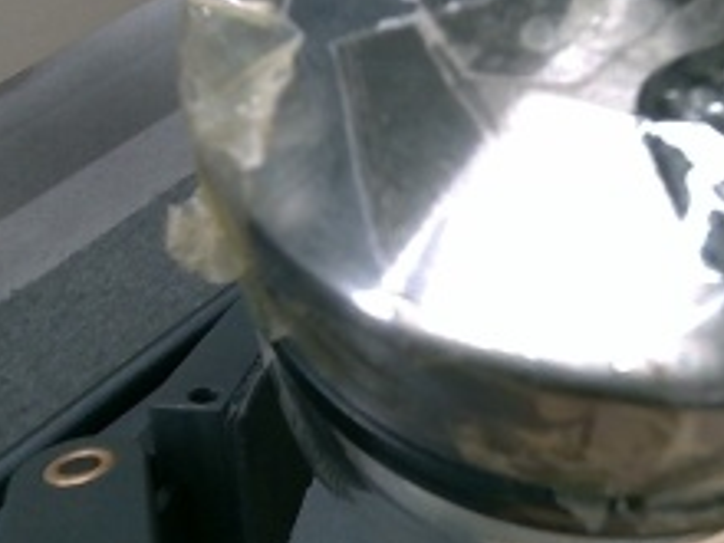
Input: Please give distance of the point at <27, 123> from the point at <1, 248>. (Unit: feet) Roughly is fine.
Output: 1
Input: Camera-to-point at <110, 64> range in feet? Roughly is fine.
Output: 6
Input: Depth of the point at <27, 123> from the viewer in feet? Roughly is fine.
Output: 6
